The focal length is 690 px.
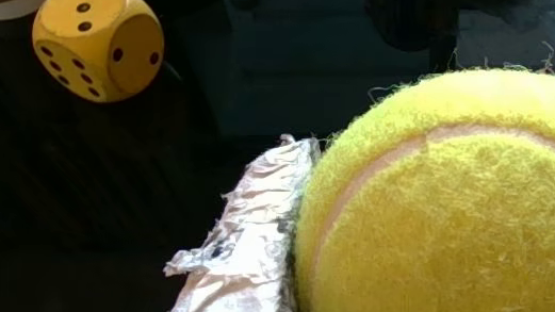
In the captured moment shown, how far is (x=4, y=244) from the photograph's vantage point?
380mm

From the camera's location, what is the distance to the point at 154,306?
34.4cm

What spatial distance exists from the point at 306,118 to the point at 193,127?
63 mm

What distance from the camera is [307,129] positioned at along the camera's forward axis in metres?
0.392

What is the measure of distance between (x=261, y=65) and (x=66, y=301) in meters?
0.171

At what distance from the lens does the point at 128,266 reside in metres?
0.359

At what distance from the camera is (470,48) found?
16.14 inches

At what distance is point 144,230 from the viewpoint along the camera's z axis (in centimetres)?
37.1

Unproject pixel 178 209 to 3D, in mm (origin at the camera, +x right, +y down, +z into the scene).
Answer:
(-49, 28, 375)

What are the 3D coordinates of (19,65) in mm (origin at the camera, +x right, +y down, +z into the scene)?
(-149, -53, 456)

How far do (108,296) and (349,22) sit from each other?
0.706 feet

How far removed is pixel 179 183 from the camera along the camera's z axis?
385 mm

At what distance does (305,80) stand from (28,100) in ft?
0.521

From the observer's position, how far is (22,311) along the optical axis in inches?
14.00

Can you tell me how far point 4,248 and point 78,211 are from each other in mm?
38

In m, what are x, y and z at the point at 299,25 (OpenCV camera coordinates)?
(0.016, -0.081, 0.443)

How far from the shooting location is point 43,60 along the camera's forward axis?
422mm
